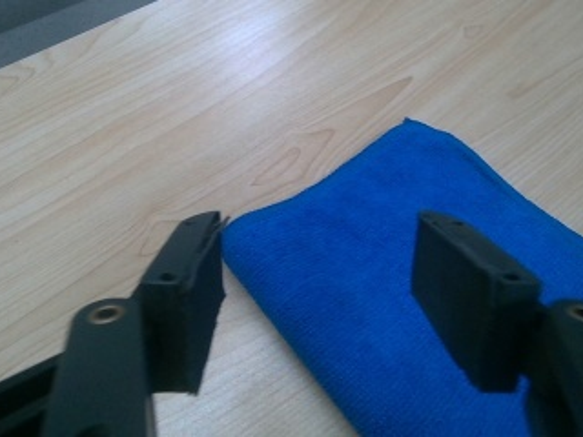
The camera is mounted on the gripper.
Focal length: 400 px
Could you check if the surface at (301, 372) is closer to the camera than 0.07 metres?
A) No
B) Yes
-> A
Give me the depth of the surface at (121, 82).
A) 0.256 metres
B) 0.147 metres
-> A
